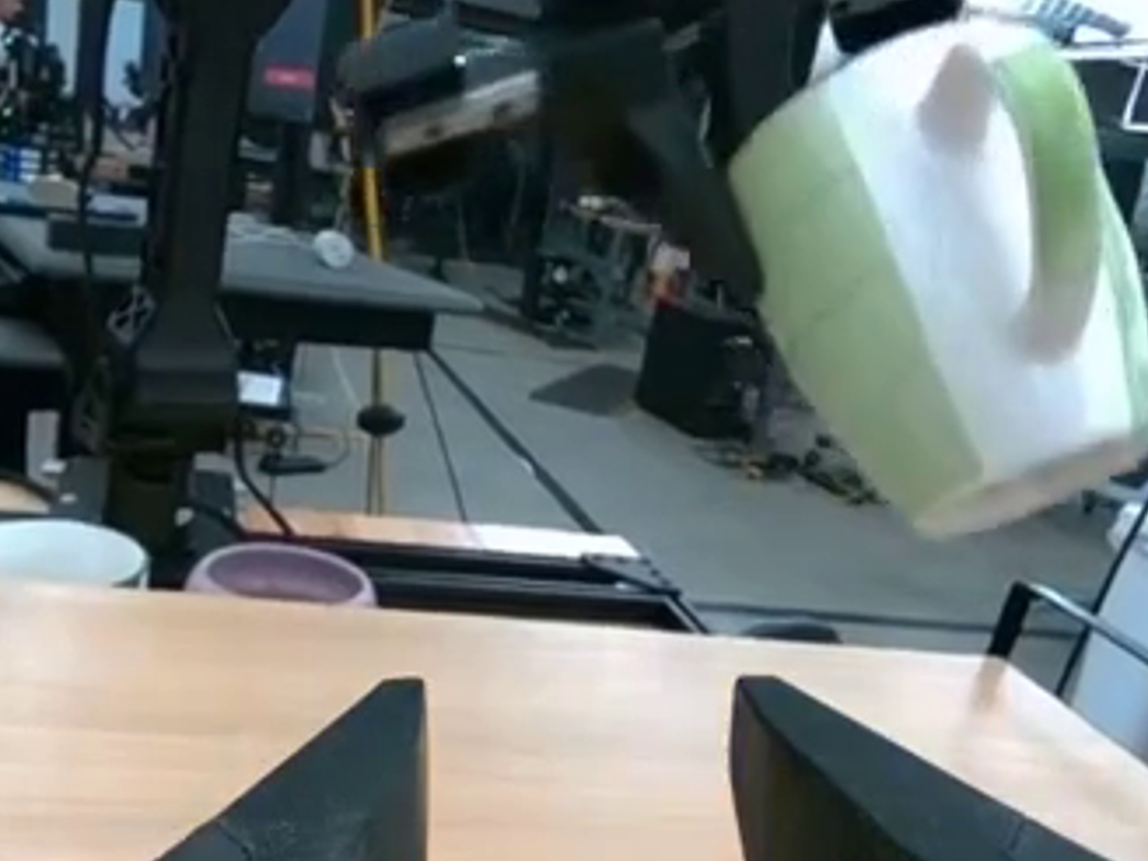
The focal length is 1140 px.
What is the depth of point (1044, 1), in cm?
437.3
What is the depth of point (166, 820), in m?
0.273
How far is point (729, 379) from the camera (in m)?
4.104
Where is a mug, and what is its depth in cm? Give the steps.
Pixel: (957, 302)
Endpoints: (874, 50), (1020, 515)
Apparent size = sqrt((1020 - 874)^2 + (515 - 50)^2) = 487 px
True size: about 12.2 cm
Distance = focal length * true size / apparent size = 1140 * 12.2 / 487 = 28.6 cm
